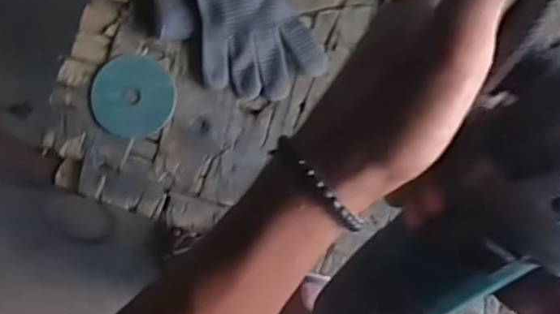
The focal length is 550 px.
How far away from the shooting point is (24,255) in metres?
1.435

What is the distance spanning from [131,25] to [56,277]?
1140 mm

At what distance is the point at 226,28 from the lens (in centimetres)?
56.4

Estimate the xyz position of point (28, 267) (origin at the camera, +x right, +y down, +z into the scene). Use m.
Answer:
(-0.700, 0.306, 1.439)

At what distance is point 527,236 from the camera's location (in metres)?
0.264

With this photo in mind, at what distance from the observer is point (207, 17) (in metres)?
0.563

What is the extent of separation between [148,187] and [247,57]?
0.562ft

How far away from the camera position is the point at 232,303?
232 millimetres

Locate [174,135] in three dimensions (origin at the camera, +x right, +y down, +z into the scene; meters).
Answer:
(-0.114, -0.023, 0.570)

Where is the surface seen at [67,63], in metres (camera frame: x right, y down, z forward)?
(-0.231, -0.101, 0.565)

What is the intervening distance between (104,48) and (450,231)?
16.63 inches

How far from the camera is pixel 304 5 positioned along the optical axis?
0.578m

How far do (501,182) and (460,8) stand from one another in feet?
0.307

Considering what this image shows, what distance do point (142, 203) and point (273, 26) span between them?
0.230 metres

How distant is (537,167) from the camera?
0.248 m

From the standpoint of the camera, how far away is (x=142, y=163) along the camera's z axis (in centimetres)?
56.8

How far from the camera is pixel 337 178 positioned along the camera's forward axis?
221 millimetres
